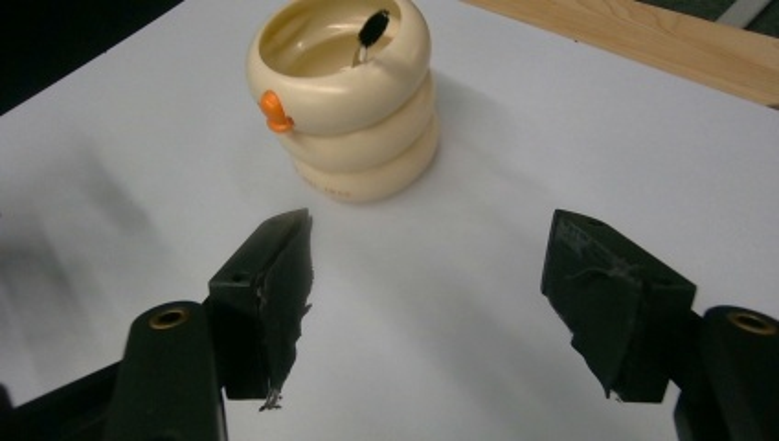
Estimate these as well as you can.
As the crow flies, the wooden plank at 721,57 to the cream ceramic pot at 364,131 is 30.1 centimeters.
